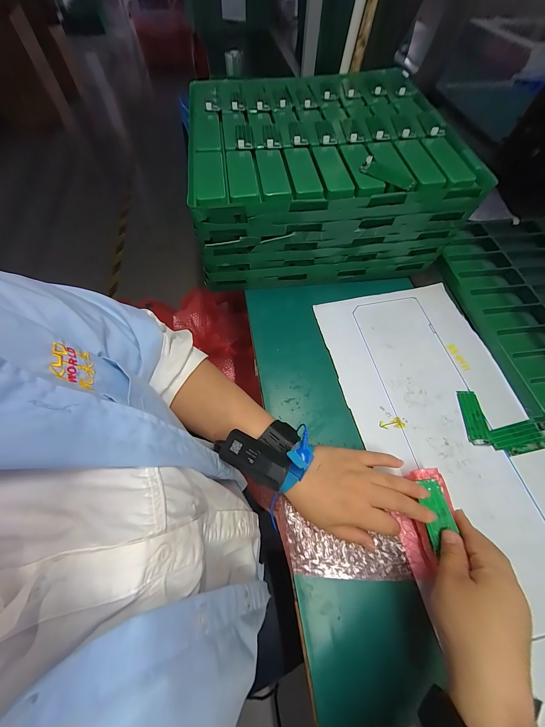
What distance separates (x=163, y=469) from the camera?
18.1 centimetres

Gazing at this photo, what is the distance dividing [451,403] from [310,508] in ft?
0.812

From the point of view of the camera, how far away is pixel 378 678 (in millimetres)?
249

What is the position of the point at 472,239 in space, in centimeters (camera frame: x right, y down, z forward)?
(38.1, -23.7, 48.3)

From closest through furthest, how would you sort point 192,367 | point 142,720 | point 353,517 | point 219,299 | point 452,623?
point 142,720, point 452,623, point 353,517, point 192,367, point 219,299

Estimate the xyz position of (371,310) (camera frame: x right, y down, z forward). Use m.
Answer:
(0.167, -0.089, 0.426)

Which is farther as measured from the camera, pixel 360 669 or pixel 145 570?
pixel 360 669

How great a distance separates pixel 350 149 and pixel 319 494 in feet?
1.538

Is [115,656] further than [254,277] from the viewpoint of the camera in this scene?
No

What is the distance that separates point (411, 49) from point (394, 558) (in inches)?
67.00

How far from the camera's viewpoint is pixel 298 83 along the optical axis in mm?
462

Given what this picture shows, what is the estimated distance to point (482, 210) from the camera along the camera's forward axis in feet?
1.849

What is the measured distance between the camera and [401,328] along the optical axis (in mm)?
410

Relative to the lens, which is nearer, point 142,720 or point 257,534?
point 142,720

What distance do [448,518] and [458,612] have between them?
8.7 centimetres

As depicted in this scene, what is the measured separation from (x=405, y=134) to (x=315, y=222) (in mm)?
203

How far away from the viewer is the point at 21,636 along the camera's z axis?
0.380ft

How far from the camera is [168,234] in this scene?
5.211 feet

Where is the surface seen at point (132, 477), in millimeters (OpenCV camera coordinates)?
(-89, 72, 160)

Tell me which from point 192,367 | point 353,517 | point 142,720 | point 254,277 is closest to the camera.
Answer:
point 142,720

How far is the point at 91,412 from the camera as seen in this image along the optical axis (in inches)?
6.31

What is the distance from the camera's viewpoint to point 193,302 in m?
1.150

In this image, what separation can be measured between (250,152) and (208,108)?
0.140m
